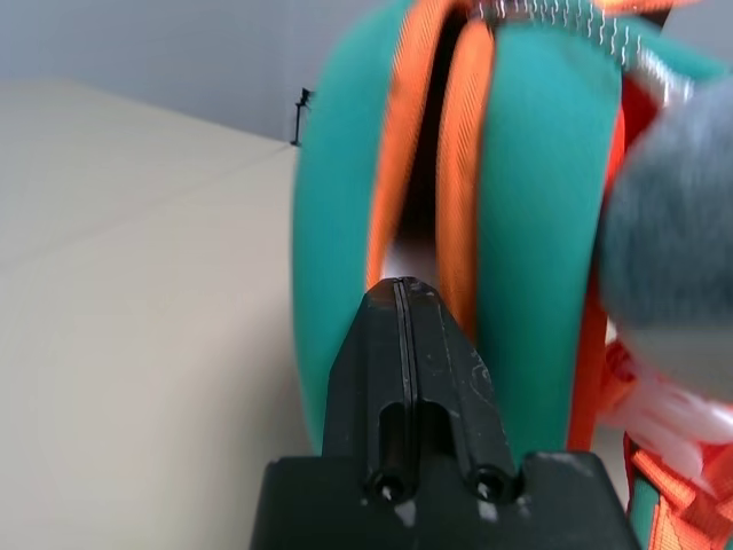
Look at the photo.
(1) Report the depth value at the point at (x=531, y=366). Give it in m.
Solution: 0.108 m
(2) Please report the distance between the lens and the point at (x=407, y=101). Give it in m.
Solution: 0.123 m
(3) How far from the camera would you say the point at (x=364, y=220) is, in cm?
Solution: 12.2 cm
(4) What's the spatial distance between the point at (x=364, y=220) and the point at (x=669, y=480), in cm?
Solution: 13.0 cm
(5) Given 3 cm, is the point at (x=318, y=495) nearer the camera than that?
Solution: Nope
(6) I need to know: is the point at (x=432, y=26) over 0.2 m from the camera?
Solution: Nope
